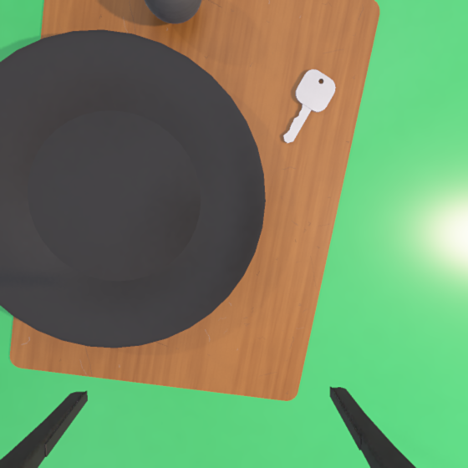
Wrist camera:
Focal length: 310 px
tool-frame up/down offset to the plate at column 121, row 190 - 9 cm up
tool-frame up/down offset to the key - 15 cm up
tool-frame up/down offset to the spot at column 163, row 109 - 14 cm up
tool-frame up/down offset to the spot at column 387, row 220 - 6 cm up
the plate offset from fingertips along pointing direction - 11 cm
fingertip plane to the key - 12 cm
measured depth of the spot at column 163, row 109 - 22 cm
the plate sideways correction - 7 cm to the left
